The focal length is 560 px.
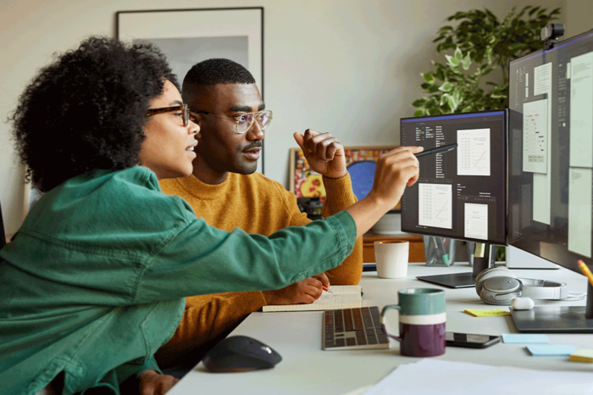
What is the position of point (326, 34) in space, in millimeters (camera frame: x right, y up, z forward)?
(175, 949, 3266)

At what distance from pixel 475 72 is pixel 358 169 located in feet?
2.64

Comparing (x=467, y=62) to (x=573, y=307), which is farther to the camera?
(x=467, y=62)

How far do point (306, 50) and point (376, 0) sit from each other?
1.60 feet

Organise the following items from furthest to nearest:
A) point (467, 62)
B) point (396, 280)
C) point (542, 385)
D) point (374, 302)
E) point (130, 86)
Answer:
1. point (467, 62)
2. point (396, 280)
3. point (374, 302)
4. point (130, 86)
5. point (542, 385)

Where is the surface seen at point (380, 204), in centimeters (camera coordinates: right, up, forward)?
(15, -1, 98)

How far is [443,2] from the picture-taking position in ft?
10.3

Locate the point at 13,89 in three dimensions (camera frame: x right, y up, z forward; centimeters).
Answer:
(-176, 67, 350)

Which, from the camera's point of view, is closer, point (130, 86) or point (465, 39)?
point (130, 86)

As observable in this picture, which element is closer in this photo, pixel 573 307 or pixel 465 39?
pixel 573 307

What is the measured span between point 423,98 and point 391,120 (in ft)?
0.94

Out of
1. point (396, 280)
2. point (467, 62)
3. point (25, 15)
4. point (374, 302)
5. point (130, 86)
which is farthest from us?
point (25, 15)

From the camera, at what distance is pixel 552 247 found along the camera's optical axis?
1079mm

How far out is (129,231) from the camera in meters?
0.83

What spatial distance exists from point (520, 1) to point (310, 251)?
2.80 metres

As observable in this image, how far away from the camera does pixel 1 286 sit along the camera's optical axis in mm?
886

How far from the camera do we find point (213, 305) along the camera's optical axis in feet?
4.00

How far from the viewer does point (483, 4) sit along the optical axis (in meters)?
3.12

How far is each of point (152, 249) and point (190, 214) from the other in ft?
0.25

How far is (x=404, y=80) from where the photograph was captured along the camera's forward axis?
3207 mm

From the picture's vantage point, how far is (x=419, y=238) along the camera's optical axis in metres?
2.70

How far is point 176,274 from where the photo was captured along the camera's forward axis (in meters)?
0.82
